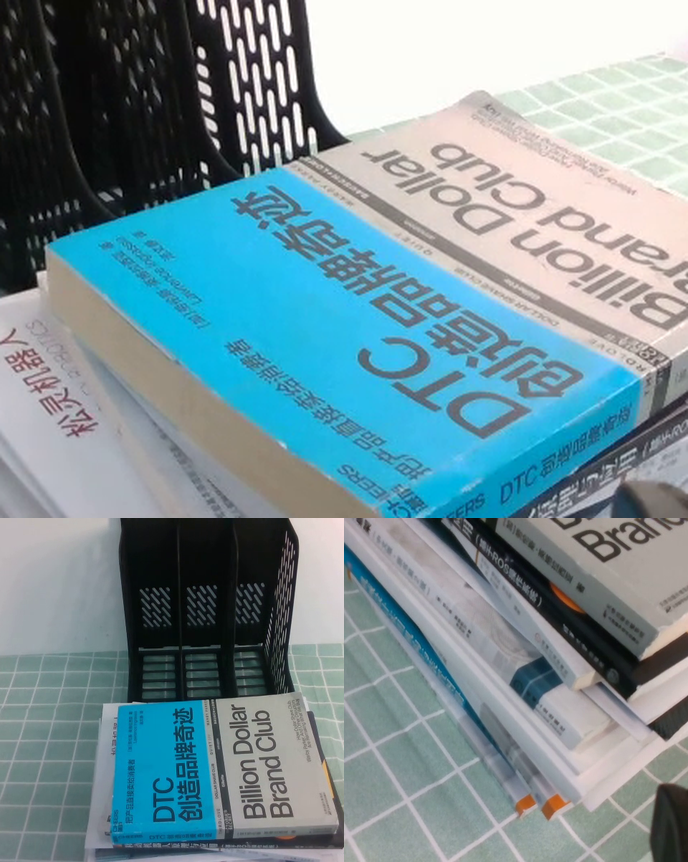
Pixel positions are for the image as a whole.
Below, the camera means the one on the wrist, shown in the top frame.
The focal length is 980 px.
Is the spot at column 202, row 60 further back in the scene than the spot at column 252, row 303? (Y/N) -> Y.
Is the spot at column 239, row 278 further back in the scene than the spot at column 193, row 379? (Y/N) -> Y.
Is the spot at column 454, row 189 further back in the scene than the spot at column 174, row 123? (Y/N) -> N.
Distance, the spot at column 174, row 123 to the spot at column 416, row 134 (cm)? Don't use digits. -> Twenty-four centimetres.
How far back from the lens is the spot at column 416, row 134 (cm)? Don't use digits. -> Forty-four centimetres.
how far the spot at column 202, row 60 from the spot at column 252, row 303
Answer in cm. Don't use digits. -> Thirty-four centimetres.
